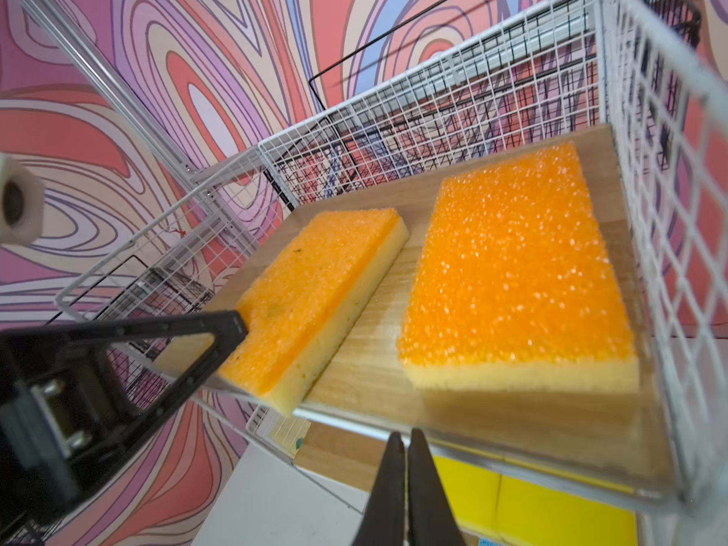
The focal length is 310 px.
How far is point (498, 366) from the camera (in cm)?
9.2
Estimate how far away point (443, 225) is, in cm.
15.1
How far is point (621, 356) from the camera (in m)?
0.077
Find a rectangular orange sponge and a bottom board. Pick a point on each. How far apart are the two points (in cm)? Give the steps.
Rectangular orange sponge: pixel (517, 319), depth ≈ 9.5 cm
Bottom board: pixel (602, 435), depth ≈ 8.2 cm
Gap across the image ≈ 3.3 cm
Depth gap = 9.5 - 8.2 = 1.3 cm
Total distance = √(gap across the image² + depth gap²) = √(3.3² + 1.3²) = 3.5 cm
